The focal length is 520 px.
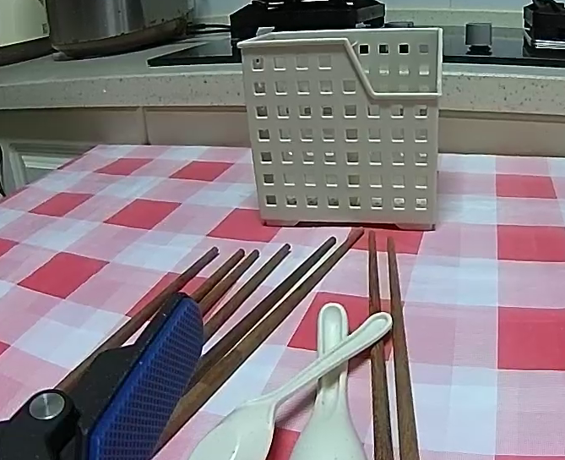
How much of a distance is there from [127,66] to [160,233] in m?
0.409

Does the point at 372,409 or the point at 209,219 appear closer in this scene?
the point at 372,409

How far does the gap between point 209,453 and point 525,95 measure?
44.0 cm

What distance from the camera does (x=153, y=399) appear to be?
0.318 ft

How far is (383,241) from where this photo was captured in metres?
0.384

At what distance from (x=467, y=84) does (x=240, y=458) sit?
1.386 ft

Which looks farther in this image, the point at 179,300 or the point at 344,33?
the point at 344,33

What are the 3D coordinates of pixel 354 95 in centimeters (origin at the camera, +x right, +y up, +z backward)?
(5.0, 9.5, -35.9)

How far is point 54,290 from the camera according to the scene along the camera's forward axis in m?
0.359

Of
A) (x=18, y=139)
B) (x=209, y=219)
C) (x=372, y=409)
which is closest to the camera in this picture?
(x=372, y=409)

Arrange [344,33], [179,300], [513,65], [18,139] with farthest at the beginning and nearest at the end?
[18,139]
[513,65]
[344,33]
[179,300]

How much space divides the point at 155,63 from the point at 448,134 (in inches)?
16.28

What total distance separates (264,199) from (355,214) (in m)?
0.073

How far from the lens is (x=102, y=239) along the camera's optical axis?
434 mm

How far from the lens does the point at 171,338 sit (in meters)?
0.107

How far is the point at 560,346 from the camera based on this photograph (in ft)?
0.816

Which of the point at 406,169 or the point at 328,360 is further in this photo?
the point at 406,169

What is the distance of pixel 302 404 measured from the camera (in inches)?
9.64

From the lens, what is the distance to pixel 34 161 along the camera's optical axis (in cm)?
80.9

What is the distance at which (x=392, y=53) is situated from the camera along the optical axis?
0.409 meters

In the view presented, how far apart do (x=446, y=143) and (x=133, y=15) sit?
0.673 metres

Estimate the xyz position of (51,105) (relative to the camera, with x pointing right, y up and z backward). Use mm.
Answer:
(-349, 169, -706)

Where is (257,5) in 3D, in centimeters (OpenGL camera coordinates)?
(-5.1, 35.4, -78.1)
